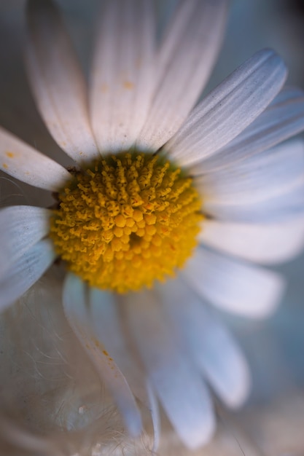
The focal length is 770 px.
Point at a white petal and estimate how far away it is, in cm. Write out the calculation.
Pixel: (99, 352)
Opposite edges: (65, 278), (138, 433)
Span in the image = sqrt((138 - 65)^2 + (433 - 278)^2) = 171 px
Actual span: about 1.5 cm
Distance from the camera = focal length * actual span / span in the image = 770 * 1.5 / 171 = 6.8 cm
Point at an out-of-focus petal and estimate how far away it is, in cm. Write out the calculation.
Pixel: (228, 108)
Opposite edges: (174, 159), (281, 60)
Span in the image = sqrt((281 - 174)^2 + (159 - 60)^2) = 146 px
Actual span: about 1.2 cm
Distance from the camera = focal length * actual span / span in the image = 770 * 1.2 / 146 = 6.3 cm
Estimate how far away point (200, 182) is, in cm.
7.0
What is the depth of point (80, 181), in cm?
6.2
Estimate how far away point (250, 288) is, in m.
0.08
